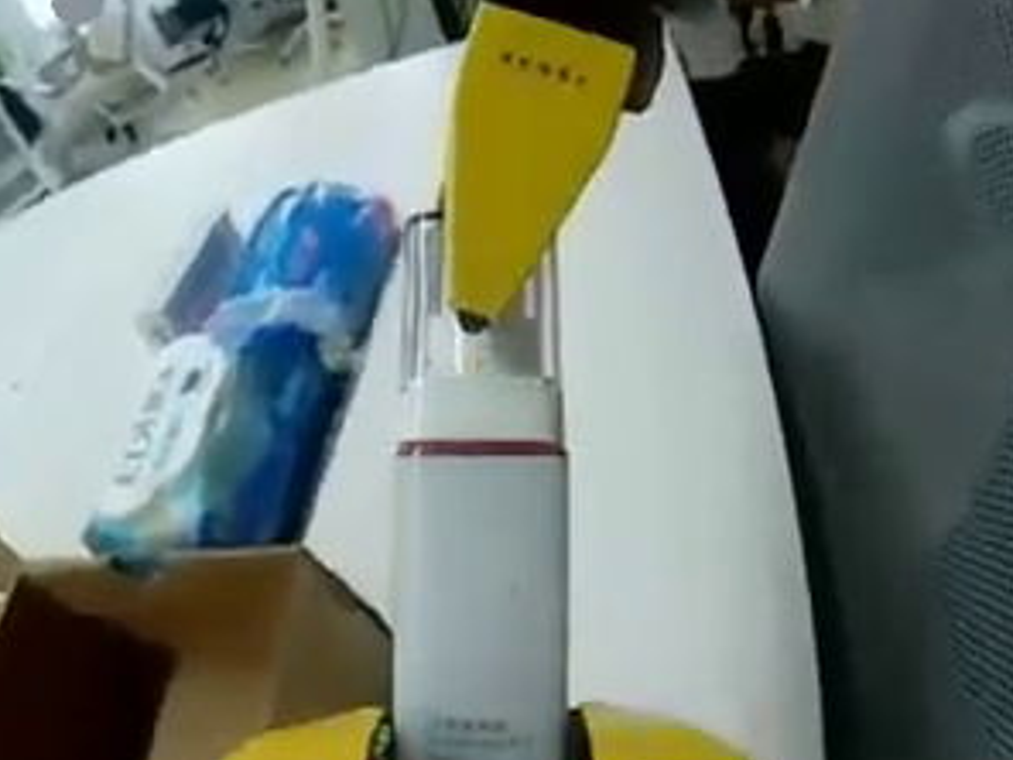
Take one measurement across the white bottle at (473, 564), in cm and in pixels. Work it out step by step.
True span ≈ 2.6 cm
Edges: (398, 564), (566, 564)
Span in the image = 566 - 398 = 168 px
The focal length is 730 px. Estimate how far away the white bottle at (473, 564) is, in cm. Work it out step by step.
Distance = focal length × true span / span in the image = 730 × 2.6 / 168 = 11.3 cm
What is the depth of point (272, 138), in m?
0.757
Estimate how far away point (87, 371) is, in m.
0.544
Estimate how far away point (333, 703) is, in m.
0.215
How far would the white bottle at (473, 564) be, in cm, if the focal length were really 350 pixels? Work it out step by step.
Distance = focal length × true span / span in the image = 350 × 2.6 / 168 = 5.4 cm
